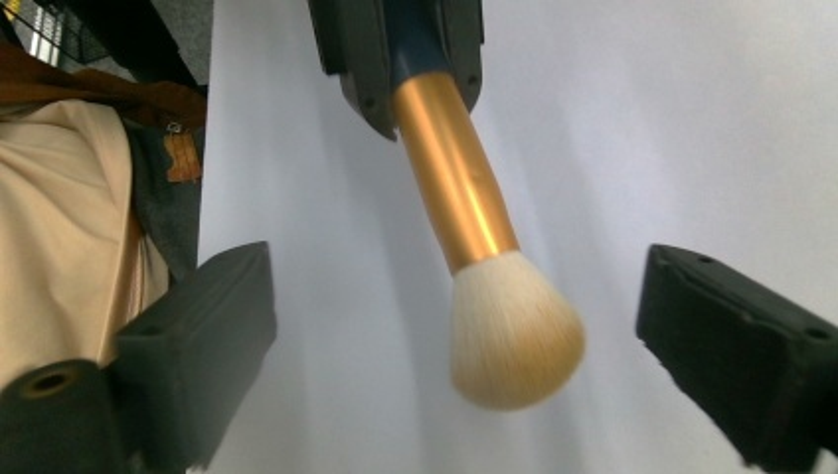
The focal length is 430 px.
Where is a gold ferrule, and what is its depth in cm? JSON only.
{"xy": [455, 176], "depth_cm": 9.4}
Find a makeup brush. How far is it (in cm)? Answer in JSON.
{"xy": [516, 328], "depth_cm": 8.2}
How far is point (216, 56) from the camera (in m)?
0.207
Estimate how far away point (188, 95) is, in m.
0.386
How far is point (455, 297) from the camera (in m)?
0.092
